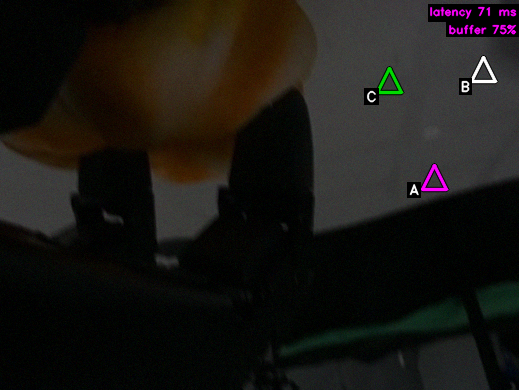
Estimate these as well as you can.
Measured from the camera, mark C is 25 cm away.
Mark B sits 26 cm from the camera.
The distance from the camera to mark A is 42 cm.
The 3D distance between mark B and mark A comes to 18 cm.
